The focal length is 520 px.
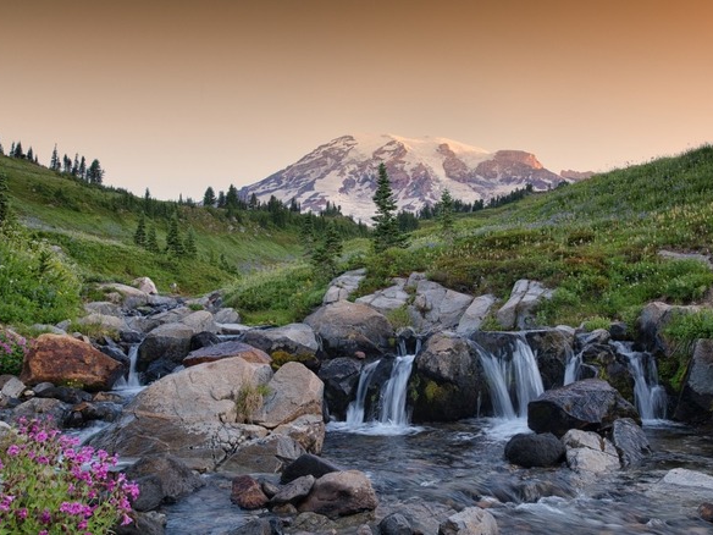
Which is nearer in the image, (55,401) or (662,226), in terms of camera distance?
(55,401)

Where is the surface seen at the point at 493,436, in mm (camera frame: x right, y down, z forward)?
(3195, 3926, 12011)

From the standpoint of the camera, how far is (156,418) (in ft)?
35.5

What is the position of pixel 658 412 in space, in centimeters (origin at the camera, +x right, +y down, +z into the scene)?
(769, 368, 1295)

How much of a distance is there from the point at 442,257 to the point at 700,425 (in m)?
15.6

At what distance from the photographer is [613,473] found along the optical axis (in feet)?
30.5

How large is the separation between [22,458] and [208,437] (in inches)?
218

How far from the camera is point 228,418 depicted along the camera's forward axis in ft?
36.8

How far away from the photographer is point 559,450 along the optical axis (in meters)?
9.83

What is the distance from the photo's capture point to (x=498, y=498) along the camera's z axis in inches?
327

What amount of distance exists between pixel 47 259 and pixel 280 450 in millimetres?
16046

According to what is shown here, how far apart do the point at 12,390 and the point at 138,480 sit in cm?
703

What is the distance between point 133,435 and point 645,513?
904 cm

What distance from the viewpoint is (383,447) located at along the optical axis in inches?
454

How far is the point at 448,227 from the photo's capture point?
3322 cm

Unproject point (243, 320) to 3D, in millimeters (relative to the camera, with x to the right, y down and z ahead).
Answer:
(-5662, 2681, 26721)

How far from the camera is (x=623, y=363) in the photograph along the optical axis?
13798 mm

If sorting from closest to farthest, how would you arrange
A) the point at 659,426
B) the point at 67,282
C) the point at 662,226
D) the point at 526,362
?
the point at 659,426, the point at 526,362, the point at 67,282, the point at 662,226

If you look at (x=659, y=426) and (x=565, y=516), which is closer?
(x=565, y=516)

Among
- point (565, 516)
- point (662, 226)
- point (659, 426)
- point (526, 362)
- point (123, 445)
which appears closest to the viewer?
point (565, 516)

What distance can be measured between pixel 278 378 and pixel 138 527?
642 cm

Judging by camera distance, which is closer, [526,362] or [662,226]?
[526,362]

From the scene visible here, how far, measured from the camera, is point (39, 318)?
18.0 m
